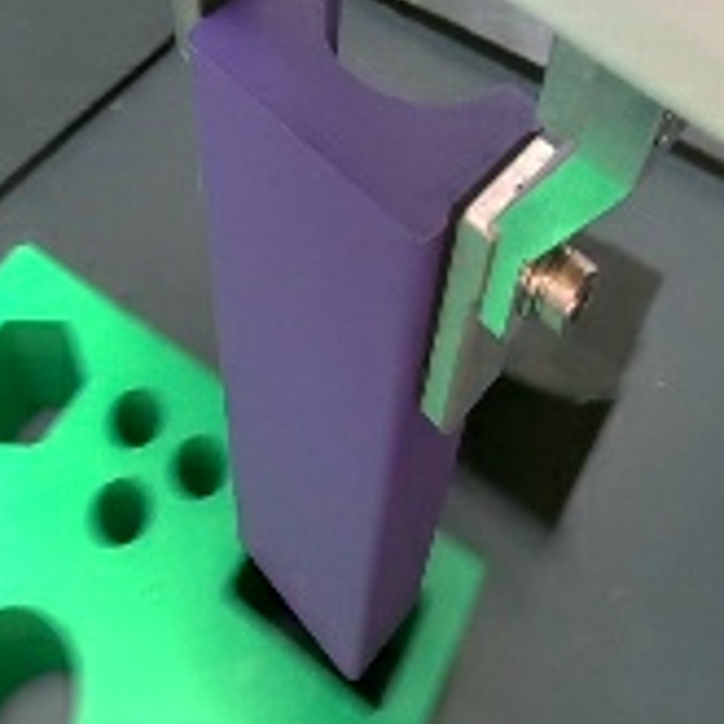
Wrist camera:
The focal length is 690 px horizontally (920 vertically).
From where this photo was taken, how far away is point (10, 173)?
Depth: 38.4 centimetres.
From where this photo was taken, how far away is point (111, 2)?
Depth: 42.8 centimetres.
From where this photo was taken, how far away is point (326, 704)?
Depth: 22.0 centimetres.
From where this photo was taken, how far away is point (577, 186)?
Depth: 10.0 centimetres.
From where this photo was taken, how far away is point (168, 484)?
Depth: 25.2 centimetres.
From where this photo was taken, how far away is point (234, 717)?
Depth: 21.5 centimetres.
